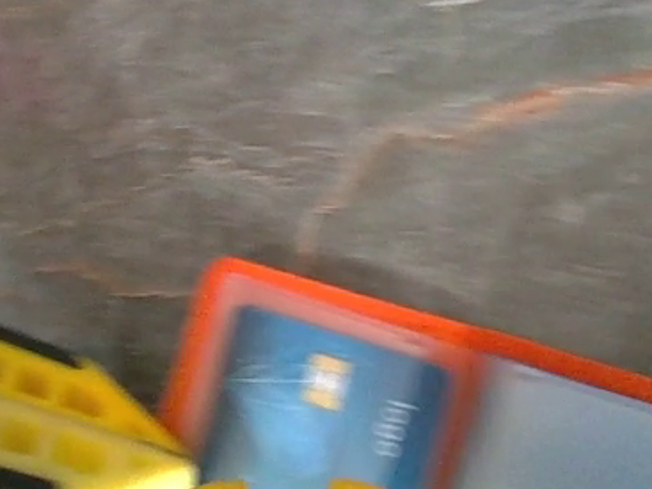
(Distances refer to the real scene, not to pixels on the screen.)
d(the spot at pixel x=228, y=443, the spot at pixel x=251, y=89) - 91 millimetres
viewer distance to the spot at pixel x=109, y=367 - 193 millimetres
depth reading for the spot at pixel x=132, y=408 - 162 millimetres
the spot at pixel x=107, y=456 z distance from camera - 142 millimetres
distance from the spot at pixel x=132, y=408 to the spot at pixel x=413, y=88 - 100 millimetres
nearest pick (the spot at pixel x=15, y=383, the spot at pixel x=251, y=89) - The spot at pixel x=15, y=383
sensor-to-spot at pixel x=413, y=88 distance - 165 millimetres
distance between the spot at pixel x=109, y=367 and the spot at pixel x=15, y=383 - 45 millimetres
